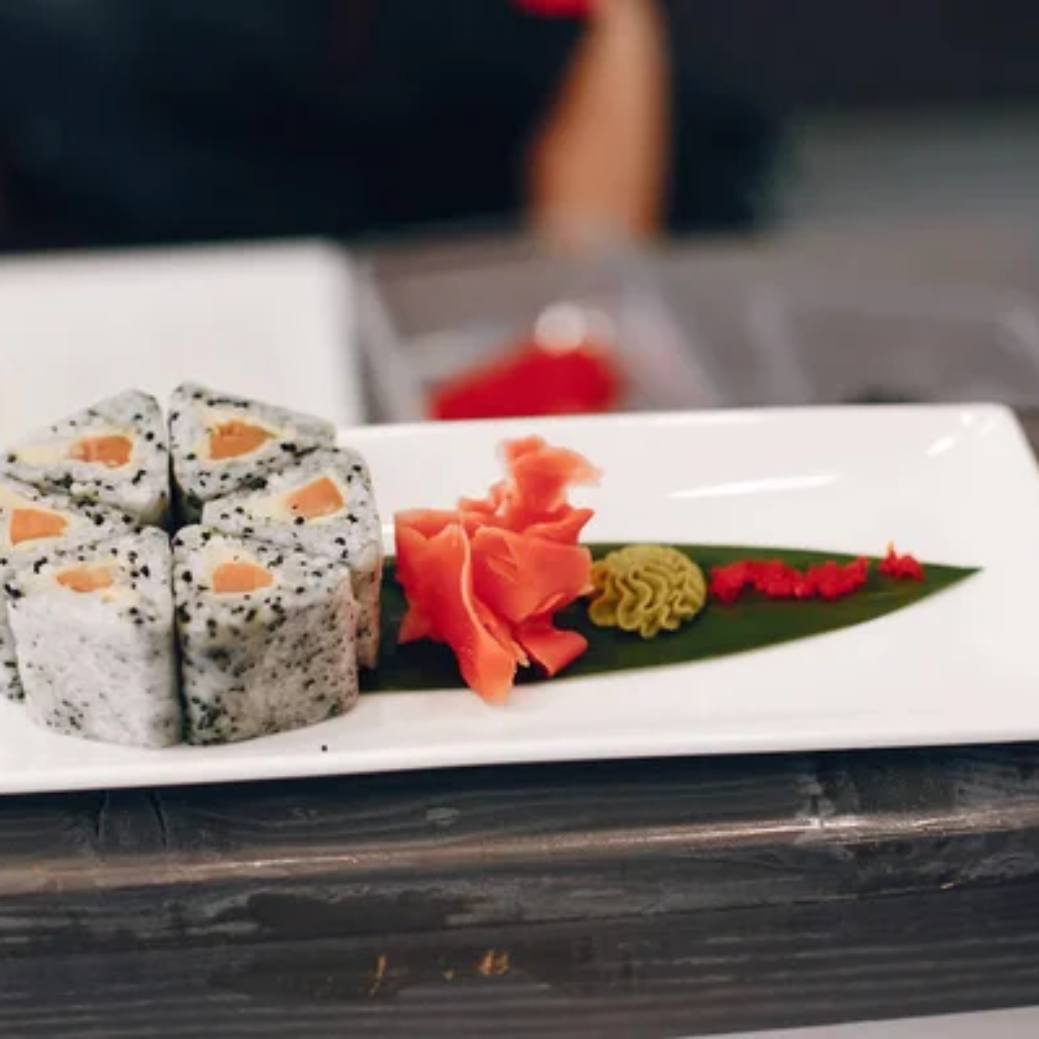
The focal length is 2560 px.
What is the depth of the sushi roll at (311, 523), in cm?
50.9
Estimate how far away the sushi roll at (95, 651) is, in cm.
48.2
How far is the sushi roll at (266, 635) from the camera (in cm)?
48.7
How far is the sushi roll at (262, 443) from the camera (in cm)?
52.9
